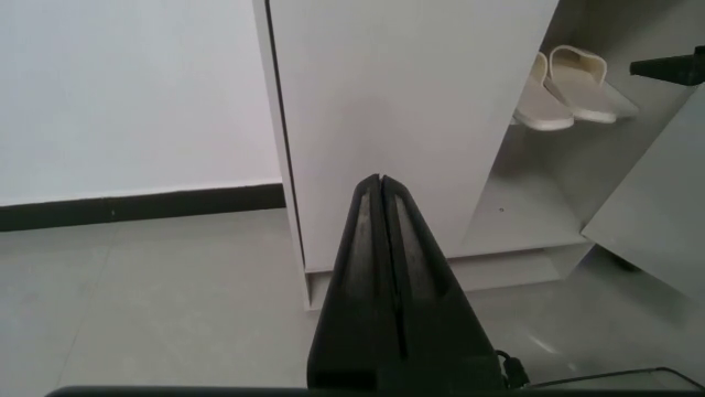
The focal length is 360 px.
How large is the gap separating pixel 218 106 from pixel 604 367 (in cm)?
76.9

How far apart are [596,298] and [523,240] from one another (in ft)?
0.78

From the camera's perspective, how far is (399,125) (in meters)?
0.35

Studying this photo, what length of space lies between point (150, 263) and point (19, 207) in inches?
10.38

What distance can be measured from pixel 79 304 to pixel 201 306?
21.0 centimetres

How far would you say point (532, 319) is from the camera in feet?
2.07

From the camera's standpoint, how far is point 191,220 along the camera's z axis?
0.72m

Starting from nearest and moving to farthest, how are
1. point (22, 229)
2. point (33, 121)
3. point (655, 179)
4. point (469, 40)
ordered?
point (469, 40) < point (655, 179) < point (33, 121) < point (22, 229)

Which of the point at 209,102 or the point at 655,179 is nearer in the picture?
the point at 655,179

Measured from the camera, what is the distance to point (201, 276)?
65.0 centimetres

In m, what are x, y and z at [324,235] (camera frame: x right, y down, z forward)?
(-0.035, 0.043, 0.452)

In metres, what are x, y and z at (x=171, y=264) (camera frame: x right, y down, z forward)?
(-0.338, 0.117, 0.662)

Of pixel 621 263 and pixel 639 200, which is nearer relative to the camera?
pixel 639 200

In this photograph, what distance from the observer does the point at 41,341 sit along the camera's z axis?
570 millimetres

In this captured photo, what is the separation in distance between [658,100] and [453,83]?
0.987 feet

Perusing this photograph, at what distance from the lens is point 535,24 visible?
0.30m

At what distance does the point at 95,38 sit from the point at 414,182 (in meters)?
0.48

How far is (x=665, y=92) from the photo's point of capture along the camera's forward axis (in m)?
0.42

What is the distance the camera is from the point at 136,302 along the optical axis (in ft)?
2.02

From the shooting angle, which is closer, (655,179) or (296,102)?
(296,102)

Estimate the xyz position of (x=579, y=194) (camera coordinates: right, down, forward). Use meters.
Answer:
(0.373, -0.011, 0.579)

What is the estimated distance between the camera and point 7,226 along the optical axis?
675 millimetres

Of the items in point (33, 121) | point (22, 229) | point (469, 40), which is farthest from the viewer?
point (22, 229)
